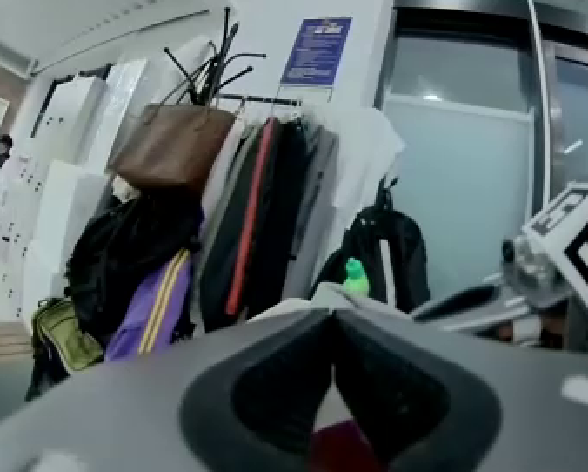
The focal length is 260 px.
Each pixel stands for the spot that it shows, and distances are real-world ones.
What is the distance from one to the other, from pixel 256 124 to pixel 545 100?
147.8 cm

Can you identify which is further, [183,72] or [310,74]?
[310,74]

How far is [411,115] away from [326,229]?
3.162 ft

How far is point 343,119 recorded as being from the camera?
36.33 inches

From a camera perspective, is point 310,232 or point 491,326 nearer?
point 491,326

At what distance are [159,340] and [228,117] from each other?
2.221 feet

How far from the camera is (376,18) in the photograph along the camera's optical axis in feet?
3.319

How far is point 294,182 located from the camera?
82.6 centimetres

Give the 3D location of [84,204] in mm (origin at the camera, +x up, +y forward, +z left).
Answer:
(96, 1021, 928)

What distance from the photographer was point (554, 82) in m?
0.878

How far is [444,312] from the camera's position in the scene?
8.18 inches

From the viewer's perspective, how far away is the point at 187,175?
2.179ft

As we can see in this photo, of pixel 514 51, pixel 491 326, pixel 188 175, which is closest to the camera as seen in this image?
pixel 491 326

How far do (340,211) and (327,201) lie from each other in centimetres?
7.6

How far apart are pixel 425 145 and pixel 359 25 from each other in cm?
74.9

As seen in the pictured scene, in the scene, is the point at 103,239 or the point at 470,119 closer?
the point at 103,239

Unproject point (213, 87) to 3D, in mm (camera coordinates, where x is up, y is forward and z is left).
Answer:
(504, 813, 298)

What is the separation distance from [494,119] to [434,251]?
0.823 metres

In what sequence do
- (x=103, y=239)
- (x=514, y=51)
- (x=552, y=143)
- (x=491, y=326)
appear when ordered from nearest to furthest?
1. (x=491, y=326)
2. (x=103, y=239)
3. (x=552, y=143)
4. (x=514, y=51)

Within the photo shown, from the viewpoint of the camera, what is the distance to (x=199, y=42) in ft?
2.826

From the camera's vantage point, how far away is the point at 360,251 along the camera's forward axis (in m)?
0.707

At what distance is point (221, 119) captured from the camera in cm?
72.0

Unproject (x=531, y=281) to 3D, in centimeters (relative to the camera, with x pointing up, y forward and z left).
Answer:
(-4.2, 14.8, -16.7)
